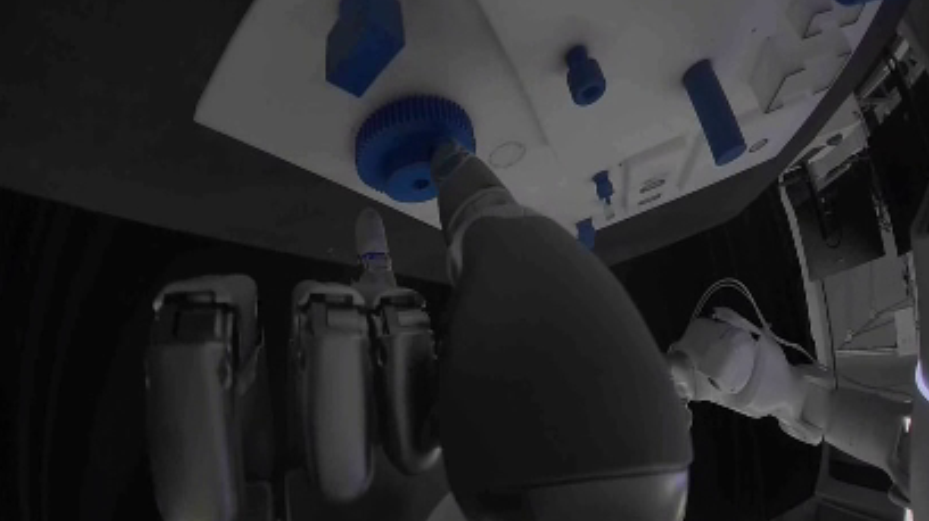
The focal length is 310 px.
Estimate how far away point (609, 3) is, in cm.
8.0
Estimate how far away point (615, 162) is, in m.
0.210
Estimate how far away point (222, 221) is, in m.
0.188
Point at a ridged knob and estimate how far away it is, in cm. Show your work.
Position in the image: (415, 139)
Endpoints: (375, 188), (447, 100)
Size in pixels = √((447 − 375)² + (188 − 100)²) = 114 px
Real size ≈ 5.1 cm
Distance from the camera = focal length × real size ÷ size in pixels = 310 × 5.1 ÷ 114 = 13.9 cm
